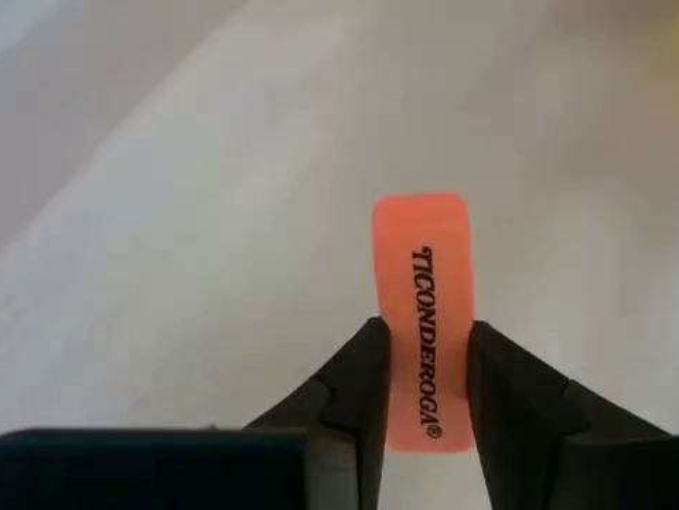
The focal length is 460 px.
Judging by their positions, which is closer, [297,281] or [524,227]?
[297,281]

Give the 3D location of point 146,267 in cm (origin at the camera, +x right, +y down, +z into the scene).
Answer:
(-7.0, 0.4, 17.4)

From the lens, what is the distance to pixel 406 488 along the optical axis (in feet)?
0.61

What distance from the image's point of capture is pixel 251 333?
180 millimetres

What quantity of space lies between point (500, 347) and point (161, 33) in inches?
6.95

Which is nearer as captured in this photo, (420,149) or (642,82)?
(420,149)

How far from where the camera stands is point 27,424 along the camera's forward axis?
0.16 m

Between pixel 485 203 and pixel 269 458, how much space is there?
194 millimetres

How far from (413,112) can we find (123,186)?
0.407ft

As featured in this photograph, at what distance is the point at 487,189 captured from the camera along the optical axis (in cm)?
21.1

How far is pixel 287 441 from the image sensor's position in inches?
1.38

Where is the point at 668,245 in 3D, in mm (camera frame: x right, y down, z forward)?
(179, -5, 232)

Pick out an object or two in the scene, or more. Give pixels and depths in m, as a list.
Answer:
- orange eraser (423,285): 0.093 m

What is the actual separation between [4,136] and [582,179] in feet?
0.81

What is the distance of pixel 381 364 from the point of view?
8.0 centimetres

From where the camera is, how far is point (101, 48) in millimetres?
181

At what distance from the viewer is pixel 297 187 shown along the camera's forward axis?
191 millimetres

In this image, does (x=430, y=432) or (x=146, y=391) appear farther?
(x=146, y=391)
